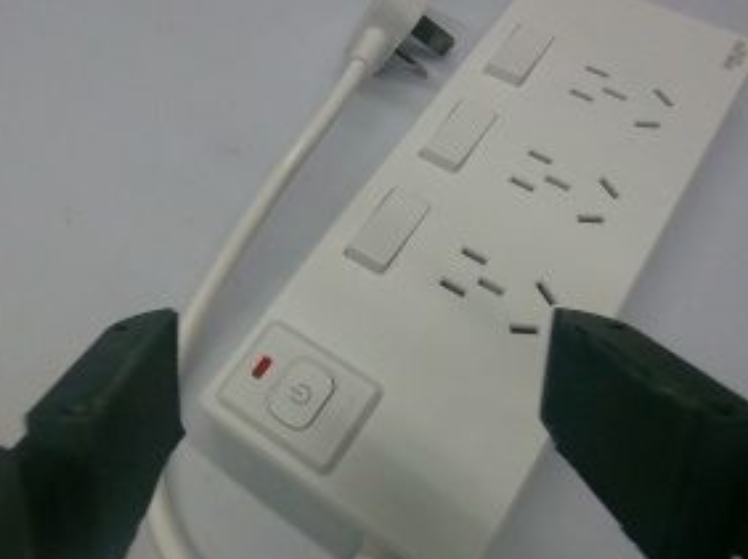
Q: How broad is the power button located at 301,393 (centimeters)?
A: The power button located at 301,393 is approximately 1.8 cm in width.
Q: What depth does the camera see the red indicator located at 261,369 at (centimeters)?
A: The depth at the red indicator located at 261,369 is 16.1 cm.
Q: Which object lies further away from the lens, the plug located at 396,41 or the power strip located at 531,245?
A: Given the plug located at 396,41 and the power strip located at 531,245, the farther one from the lens is the plug.
